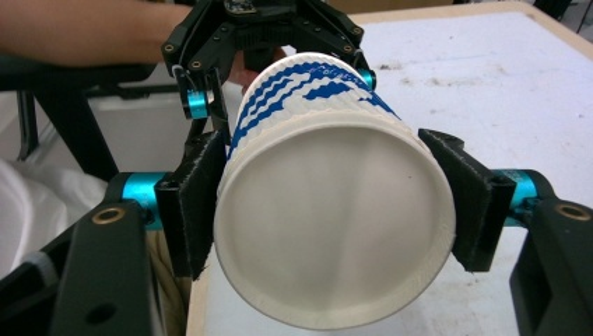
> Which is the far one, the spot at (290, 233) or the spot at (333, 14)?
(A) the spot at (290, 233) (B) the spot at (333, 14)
B
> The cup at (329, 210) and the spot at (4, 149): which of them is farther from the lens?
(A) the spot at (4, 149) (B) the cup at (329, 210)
A
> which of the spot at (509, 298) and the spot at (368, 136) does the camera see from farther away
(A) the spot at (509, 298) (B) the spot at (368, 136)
A
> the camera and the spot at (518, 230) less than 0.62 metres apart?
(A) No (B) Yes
B
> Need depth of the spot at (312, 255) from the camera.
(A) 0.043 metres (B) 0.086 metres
B
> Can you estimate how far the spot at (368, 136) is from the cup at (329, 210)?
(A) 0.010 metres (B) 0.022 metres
B
